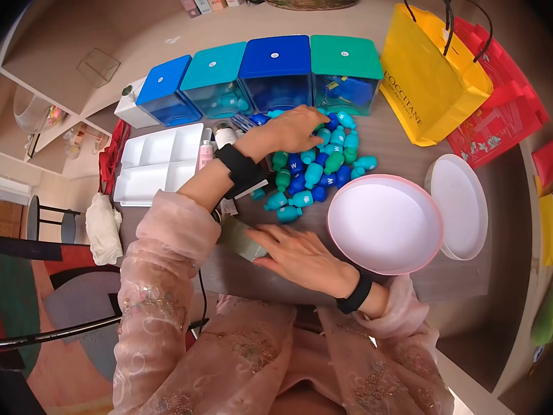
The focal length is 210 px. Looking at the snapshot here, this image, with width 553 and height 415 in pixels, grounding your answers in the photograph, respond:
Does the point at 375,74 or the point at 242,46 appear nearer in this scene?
the point at 375,74

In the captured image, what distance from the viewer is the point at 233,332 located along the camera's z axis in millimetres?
226

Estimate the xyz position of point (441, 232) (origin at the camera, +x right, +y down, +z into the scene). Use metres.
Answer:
(0.272, 0.038, 0.272)

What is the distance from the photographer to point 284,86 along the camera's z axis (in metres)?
0.415

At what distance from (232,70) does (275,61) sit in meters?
0.077

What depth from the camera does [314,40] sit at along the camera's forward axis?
299 millimetres

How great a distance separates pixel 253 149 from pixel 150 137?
1.112ft

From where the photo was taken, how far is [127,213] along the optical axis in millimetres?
443

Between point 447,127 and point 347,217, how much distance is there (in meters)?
0.250

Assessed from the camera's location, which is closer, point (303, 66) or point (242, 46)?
point (303, 66)

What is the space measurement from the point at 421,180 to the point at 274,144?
296 millimetres

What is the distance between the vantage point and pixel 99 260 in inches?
14.74

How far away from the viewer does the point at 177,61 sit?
0.350 m

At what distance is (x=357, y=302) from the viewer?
9.77 inches

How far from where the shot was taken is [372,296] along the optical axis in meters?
0.269

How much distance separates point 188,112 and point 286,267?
41.2 centimetres

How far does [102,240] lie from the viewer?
39.4cm

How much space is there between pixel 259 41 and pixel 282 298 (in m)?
0.494

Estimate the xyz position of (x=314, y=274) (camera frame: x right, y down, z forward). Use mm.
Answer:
(49, 86, 260)

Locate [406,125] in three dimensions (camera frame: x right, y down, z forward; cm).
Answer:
(26.7, -17.1, 35.5)
